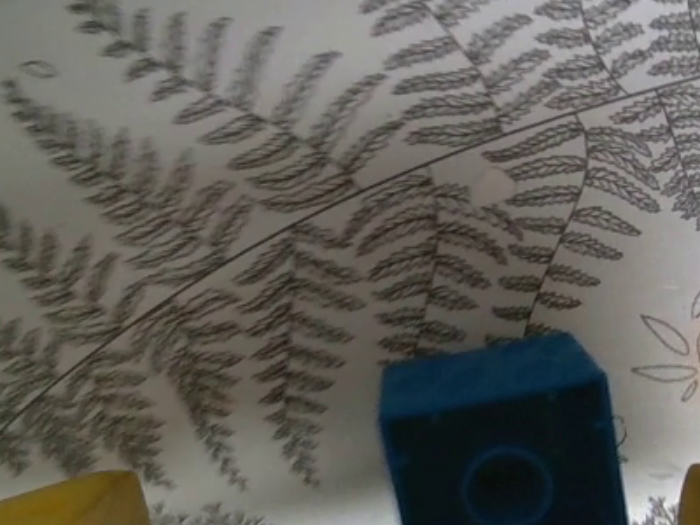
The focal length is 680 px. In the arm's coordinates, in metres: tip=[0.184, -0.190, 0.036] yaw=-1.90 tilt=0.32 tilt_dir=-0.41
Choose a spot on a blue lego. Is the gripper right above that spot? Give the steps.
Blue lego: pixel (508, 485)
Where the gripper would land: (412, 493)
Offset right in the image ≈ 0.014 m
Offset up in the image ≈ -0.001 m
Image right, in the arm's axes = (cos(yaw), sin(yaw)) = (cos(-1.90), sin(-1.90)) = (-0.323, -0.946)
Image up, in the arm's axes = (-sin(yaw), cos(yaw)) = (0.946, -0.323)
Move = offset right × image right + offset up × image up = 0.014 × (-0.323, -0.946) + (-0.001) × (0.946, -0.323) = (-0.005, -0.013) m
Goal = tip + move = (0.184, -0.190) + (-0.005, -0.013) = (0.179, -0.203) m
Length of the move = √((-0.005)² + (-0.013)²) = 0.014 m
Lined up (within 0.02 m)? 0.014 < 0.02, so yes
